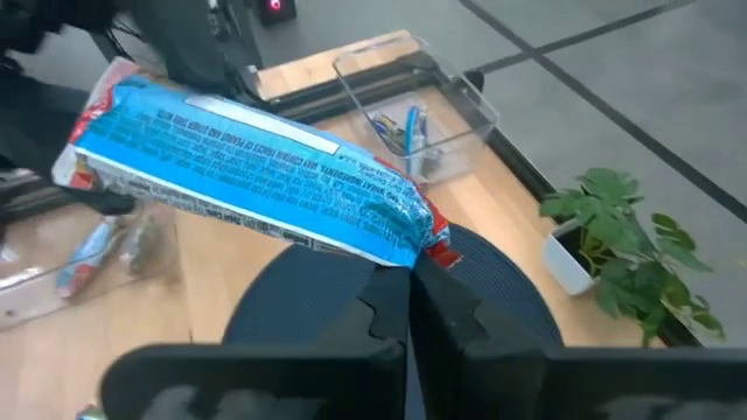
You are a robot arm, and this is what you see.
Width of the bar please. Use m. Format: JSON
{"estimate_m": 0.034}
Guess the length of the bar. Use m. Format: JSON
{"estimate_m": 0.105}
